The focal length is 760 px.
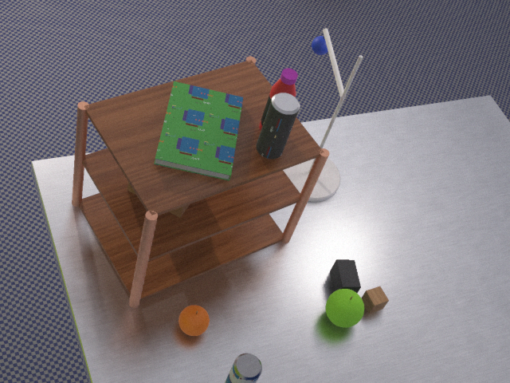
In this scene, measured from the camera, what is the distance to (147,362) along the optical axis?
1.484 m

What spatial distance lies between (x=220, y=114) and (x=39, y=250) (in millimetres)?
1061

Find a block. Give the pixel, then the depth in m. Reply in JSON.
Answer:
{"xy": [374, 299], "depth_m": 1.647}

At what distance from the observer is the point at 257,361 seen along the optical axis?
139.0 cm

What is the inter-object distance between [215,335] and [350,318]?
281 millimetres

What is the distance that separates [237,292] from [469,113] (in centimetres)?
93.9

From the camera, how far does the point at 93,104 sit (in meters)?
1.446

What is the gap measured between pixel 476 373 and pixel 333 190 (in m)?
0.530

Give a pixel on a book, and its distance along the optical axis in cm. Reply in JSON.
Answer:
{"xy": [200, 131], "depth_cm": 144.2}

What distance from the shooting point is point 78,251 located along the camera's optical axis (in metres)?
1.600

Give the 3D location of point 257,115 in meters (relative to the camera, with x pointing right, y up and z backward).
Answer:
(0.006, 0.152, -1.525)

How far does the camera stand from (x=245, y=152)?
1456mm

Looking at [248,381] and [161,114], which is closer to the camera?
[248,381]

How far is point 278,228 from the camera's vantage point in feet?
5.720

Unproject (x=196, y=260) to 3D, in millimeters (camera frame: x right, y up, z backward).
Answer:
(-126, -148, -1642)

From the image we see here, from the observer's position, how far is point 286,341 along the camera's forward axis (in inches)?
62.24

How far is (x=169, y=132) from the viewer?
142.3cm

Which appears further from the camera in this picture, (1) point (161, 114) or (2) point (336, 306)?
(2) point (336, 306)

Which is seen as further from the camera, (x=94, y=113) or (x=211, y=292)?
(x=211, y=292)
